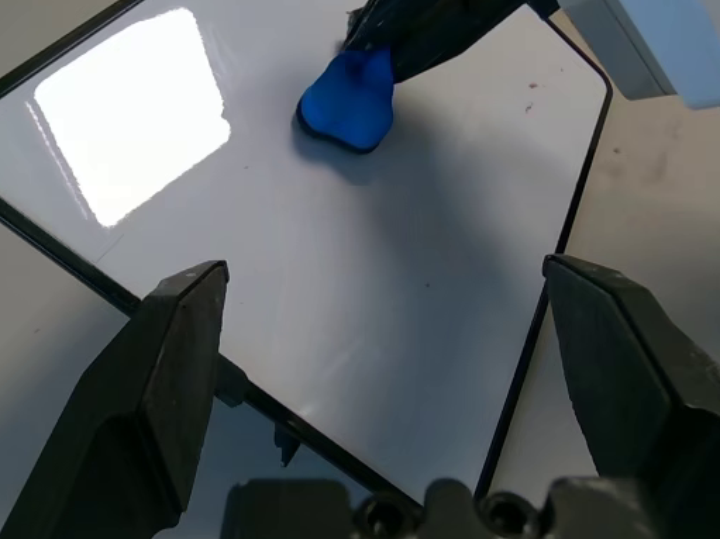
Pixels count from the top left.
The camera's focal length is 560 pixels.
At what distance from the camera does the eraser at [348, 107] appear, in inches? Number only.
8.7
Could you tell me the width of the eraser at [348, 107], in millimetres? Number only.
38
